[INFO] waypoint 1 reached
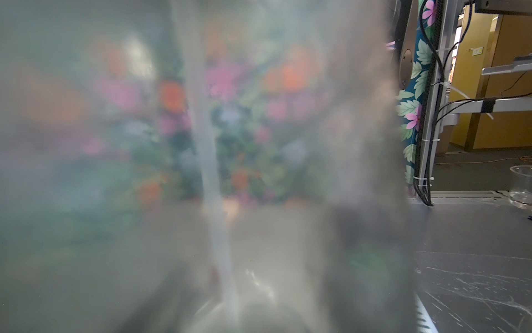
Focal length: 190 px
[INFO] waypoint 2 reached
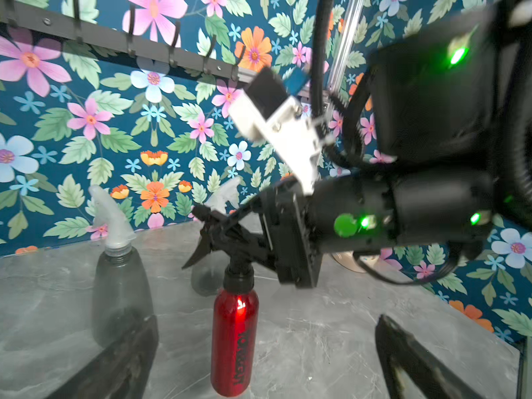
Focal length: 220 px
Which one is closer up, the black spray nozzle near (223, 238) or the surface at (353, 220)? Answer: The surface at (353, 220)
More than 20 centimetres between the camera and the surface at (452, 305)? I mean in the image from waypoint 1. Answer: Yes
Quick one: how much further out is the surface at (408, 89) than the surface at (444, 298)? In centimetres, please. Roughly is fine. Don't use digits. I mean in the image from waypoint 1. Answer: Twenty centimetres
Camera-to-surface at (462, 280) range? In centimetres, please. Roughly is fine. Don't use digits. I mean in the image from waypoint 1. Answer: Thirty-six centimetres
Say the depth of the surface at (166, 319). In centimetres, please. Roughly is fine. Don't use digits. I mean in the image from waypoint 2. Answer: Thirty-nine centimetres
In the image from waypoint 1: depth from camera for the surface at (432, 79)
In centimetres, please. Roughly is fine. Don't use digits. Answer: Fifty-one centimetres
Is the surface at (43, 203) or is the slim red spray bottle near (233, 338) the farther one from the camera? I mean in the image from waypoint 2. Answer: The surface at (43, 203)
